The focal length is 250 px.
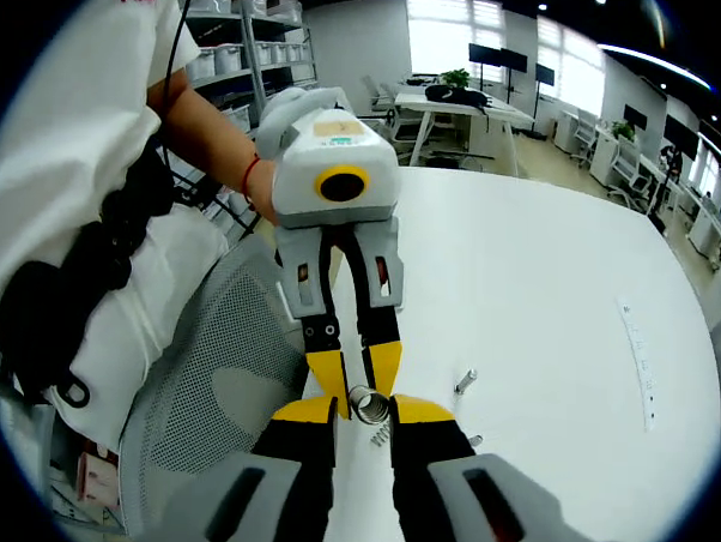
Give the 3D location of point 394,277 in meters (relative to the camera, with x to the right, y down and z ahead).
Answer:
(0.023, 0.004, 0.166)

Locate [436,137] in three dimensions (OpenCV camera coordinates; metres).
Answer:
(0.983, -1.754, 2.867)

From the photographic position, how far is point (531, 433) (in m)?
0.22

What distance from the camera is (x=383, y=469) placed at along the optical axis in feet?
0.73

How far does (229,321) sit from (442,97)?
2.19 m

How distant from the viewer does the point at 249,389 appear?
11.08 inches

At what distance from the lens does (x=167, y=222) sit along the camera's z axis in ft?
0.60

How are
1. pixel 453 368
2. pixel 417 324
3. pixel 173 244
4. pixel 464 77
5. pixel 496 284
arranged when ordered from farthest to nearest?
pixel 464 77
pixel 496 284
pixel 417 324
pixel 453 368
pixel 173 244

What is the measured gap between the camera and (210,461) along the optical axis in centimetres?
19.6

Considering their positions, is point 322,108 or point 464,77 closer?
point 322,108

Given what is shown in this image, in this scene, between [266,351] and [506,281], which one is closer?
[266,351]

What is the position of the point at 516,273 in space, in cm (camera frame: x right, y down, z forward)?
(28.3, 0.3, 39.5)

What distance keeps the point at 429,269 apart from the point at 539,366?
24.5 cm

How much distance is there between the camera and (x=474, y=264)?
0.42 metres

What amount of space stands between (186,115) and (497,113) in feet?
7.09

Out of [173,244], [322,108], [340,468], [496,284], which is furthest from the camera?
[496,284]

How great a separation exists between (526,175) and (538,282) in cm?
258.7

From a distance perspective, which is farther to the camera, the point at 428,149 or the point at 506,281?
the point at 428,149

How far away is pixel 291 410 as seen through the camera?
84mm

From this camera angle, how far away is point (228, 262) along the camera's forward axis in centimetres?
27.9

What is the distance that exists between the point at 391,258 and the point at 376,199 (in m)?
0.04

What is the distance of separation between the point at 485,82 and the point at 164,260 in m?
4.88

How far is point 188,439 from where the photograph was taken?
0.19m
